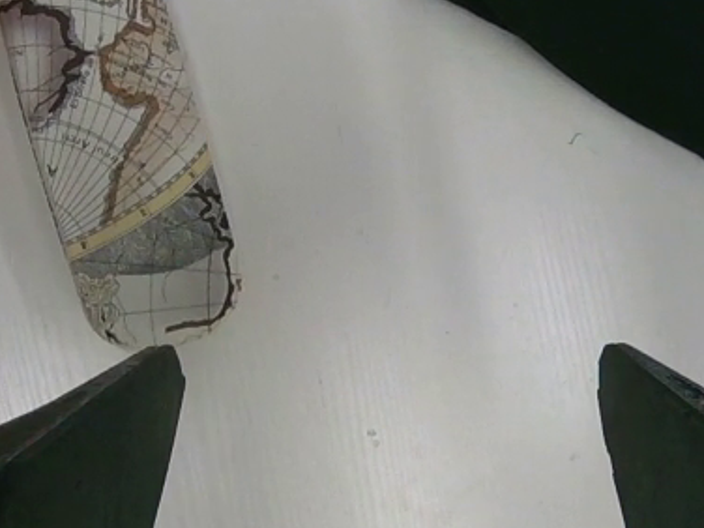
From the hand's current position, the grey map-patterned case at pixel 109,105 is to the left.
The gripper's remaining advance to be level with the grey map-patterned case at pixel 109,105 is 0.13 m.
